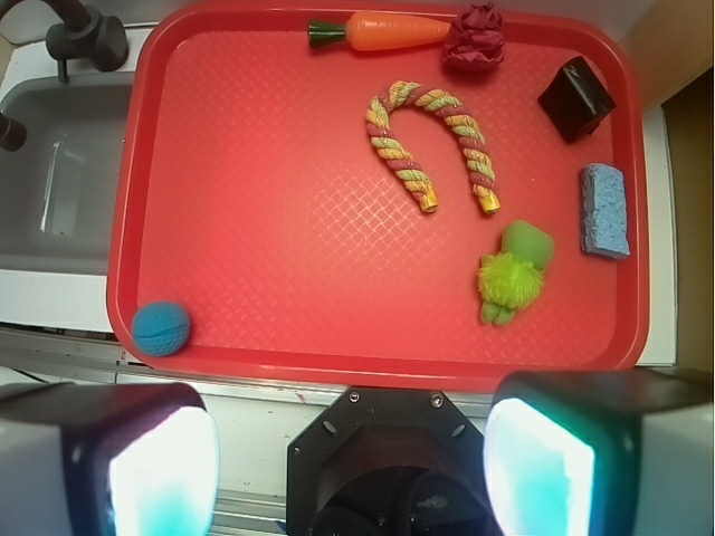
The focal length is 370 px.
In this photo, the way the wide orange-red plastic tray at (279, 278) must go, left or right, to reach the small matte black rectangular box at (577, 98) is right.
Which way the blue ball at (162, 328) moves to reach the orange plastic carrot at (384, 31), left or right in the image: right.
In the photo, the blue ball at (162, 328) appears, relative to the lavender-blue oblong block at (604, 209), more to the left.
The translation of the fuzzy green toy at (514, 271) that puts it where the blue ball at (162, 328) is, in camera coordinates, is 24.5 cm to the left, 4.0 cm down and 0.6 cm forward.
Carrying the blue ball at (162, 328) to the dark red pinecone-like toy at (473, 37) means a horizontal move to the right in the frame.
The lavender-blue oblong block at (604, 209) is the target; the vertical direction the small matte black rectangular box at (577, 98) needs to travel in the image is down.
